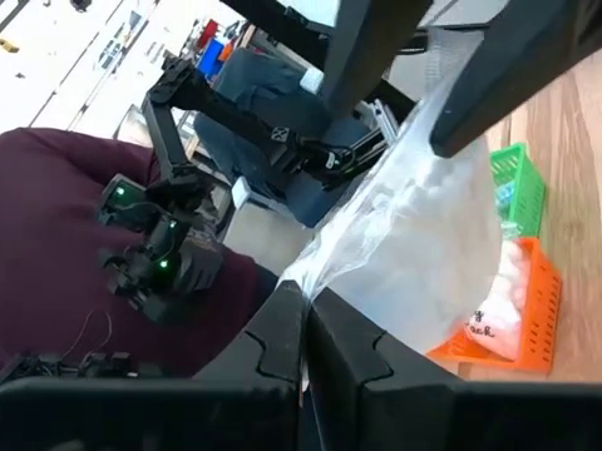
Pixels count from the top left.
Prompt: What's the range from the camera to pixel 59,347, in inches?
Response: 22 inches

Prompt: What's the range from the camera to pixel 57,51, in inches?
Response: 176 inches

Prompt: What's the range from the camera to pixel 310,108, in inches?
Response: 73 inches

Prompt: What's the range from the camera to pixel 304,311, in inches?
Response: 3 inches

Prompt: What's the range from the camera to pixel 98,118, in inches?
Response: 184 inches

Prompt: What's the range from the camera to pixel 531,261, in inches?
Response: 14 inches

